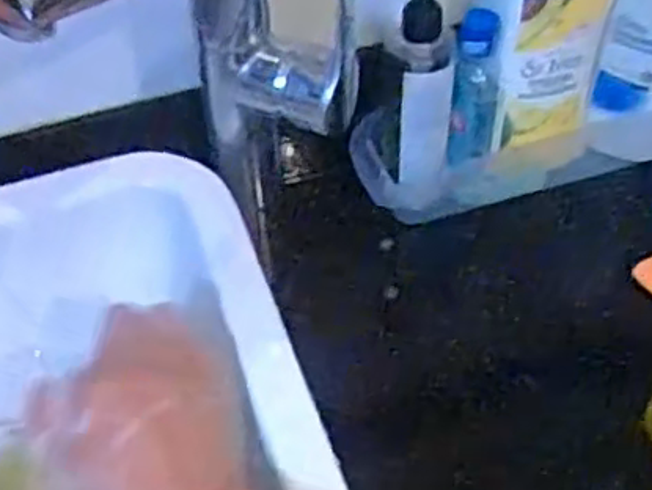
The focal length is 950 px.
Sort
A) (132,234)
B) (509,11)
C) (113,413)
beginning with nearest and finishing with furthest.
(113,413) < (132,234) < (509,11)

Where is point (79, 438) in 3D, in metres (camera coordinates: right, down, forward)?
(-0.113, 0.089, 0.425)

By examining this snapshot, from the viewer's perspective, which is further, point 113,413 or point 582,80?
point 582,80

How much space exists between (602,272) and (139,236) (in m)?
0.349

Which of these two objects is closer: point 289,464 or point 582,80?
point 289,464

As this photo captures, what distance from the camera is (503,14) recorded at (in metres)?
0.646

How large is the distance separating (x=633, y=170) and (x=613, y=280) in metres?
0.099

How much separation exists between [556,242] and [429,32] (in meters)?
0.202

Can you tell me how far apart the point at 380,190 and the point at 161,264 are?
8.15 inches

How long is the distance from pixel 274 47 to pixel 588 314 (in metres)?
0.330

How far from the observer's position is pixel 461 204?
74.3 centimetres

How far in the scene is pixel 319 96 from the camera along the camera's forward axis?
52.0 cm

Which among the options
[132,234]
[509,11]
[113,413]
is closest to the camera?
[113,413]

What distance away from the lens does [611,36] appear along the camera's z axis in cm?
69.6

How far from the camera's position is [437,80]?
65.5 centimetres

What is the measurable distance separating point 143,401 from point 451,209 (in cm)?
36.8

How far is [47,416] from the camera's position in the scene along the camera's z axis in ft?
1.440

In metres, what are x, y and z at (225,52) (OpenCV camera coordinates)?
(-0.057, -0.108, 0.535)

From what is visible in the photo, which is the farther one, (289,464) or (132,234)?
(132,234)

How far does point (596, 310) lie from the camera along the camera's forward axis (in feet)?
2.338

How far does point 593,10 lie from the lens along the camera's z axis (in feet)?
2.160

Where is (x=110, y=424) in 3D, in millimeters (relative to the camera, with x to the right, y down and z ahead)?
(-100, 84, 432)

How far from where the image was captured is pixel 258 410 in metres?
0.474
